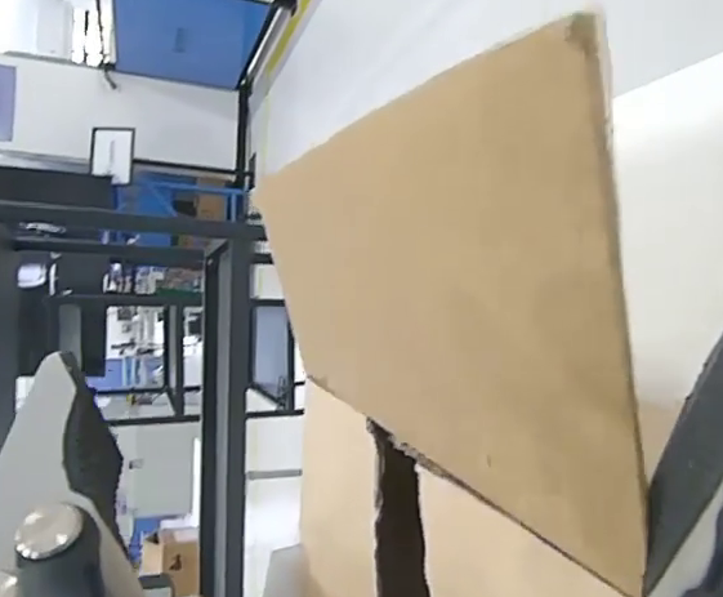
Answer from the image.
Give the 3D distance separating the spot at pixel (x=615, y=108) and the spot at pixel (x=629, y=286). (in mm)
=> The spot at pixel (x=629, y=286) lies at a distance from the spot at pixel (x=615, y=108) of about 111 millimetres.
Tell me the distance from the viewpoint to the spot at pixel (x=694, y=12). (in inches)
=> The spot at pixel (x=694, y=12) is at a depth of 38.5 inches.
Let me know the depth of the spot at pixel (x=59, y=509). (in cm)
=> The camera sees the spot at pixel (x=59, y=509) at a depth of 8.2 centimetres.
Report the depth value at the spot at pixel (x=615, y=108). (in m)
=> The camera is separated from the spot at pixel (x=615, y=108) by 0.368 metres.
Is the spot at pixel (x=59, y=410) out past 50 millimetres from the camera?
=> yes
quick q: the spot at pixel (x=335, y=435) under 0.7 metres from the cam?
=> yes
